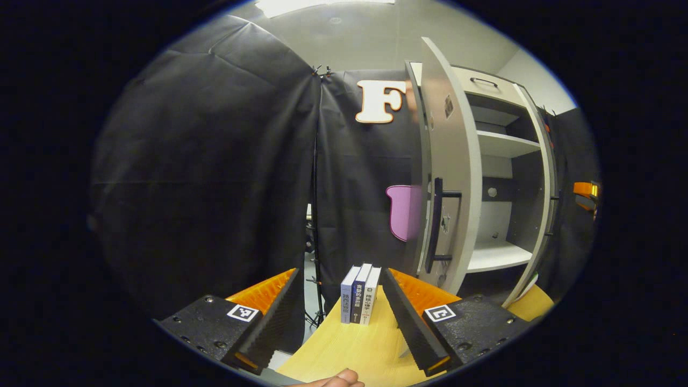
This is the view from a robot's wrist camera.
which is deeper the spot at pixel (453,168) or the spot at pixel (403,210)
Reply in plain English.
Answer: Of the spot at pixel (453,168) and the spot at pixel (403,210), the more distant from the viewpoint is the spot at pixel (403,210).
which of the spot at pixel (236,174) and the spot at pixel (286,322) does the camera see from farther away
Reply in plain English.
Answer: Comparing the spot at pixel (236,174) with the spot at pixel (286,322), the object at greater depth is the spot at pixel (236,174).
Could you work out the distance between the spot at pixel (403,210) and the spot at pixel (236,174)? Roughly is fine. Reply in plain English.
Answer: The 3D distance between the spot at pixel (403,210) and the spot at pixel (236,174) comes to 678 millimetres.
